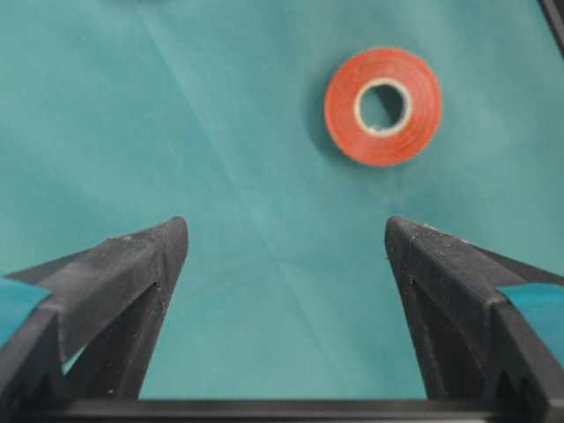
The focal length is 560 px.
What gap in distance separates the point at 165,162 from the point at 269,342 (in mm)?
153

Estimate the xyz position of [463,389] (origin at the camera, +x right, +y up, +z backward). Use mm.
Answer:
(40, -39, -121)

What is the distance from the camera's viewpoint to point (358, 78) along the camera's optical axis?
36.0 cm

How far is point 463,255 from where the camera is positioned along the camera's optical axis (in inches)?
4.79

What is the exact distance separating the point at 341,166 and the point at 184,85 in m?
0.12

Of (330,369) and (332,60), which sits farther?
(330,369)

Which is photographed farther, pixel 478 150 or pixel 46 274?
pixel 478 150

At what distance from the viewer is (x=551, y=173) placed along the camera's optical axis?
1.262 ft

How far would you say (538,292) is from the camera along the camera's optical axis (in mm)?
98

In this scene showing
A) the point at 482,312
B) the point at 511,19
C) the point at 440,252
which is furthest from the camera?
the point at 511,19

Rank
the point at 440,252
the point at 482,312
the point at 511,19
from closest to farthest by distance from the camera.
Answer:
the point at 482,312
the point at 440,252
the point at 511,19

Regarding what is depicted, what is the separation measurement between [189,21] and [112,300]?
11.74 inches

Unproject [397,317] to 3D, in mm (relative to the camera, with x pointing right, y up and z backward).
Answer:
(88, -78, -409)

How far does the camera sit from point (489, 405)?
85 millimetres

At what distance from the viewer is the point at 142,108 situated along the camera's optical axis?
1.269 feet

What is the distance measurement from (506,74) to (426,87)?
0.06 metres

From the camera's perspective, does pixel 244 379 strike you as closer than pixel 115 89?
No

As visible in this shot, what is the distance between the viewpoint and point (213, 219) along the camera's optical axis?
40.1cm

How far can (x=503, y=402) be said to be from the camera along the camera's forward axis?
0.09 m

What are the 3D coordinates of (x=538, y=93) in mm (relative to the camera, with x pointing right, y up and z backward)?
(175, 78, -375)

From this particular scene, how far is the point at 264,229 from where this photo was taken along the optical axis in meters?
0.40

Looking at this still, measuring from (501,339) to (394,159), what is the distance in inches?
11.34
